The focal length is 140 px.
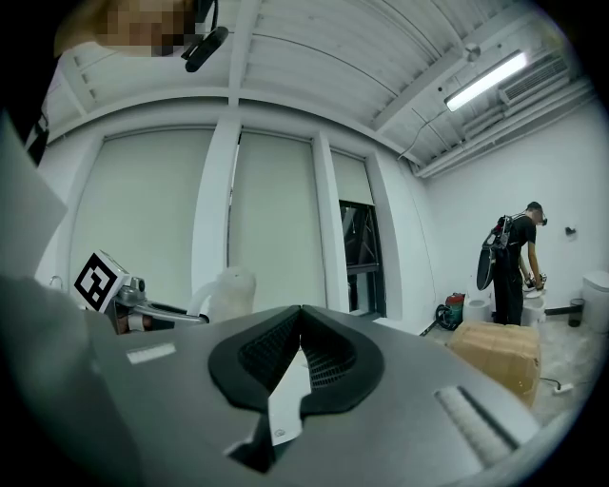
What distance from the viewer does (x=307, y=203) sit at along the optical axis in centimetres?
133.8

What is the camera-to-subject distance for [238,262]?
1.017 m

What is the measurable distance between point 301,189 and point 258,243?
2.154ft

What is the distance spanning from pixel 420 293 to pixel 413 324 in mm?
404

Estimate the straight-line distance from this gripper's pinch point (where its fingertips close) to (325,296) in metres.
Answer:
1.212

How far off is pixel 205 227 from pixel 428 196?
330.4 cm

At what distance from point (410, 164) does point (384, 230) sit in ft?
5.436

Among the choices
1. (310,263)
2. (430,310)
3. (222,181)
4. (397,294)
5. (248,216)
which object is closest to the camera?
(222,181)

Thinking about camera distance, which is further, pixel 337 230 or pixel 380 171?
pixel 380 171

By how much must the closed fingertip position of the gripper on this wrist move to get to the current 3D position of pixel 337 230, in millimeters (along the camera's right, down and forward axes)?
(287, -124, 1065)

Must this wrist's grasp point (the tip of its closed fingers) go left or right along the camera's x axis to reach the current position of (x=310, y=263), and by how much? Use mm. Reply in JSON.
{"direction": "right", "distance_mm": 69}

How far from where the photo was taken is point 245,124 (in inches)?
47.97

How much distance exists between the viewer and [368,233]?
5.841ft

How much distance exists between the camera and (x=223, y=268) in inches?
33.84

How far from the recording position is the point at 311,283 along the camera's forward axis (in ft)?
3.910

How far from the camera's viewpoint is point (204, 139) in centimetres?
108.0

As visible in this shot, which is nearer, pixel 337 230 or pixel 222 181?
pixel 222 181

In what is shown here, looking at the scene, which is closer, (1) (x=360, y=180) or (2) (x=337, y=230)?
(2) (x=337, y=230)

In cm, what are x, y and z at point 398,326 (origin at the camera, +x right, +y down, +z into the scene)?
(101.8, 94.2, 124.7)

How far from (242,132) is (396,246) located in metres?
2.067

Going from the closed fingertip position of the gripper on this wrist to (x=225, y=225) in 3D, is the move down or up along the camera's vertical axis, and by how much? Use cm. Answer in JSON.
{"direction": "up", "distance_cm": 14.6}

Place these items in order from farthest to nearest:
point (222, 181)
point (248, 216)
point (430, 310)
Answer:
point (430, 310) → point (248, 216) → point (222, 181)

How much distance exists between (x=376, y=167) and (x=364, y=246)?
3.504 feet

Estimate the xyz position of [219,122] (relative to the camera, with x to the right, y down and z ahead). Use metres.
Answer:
(-0.783, -1.091, 1.008)

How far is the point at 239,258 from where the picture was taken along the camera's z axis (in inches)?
40.36

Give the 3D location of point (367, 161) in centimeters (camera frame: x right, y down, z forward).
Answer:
(91.1, -110.7, 180.1)

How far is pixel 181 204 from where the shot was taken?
0.937 meters
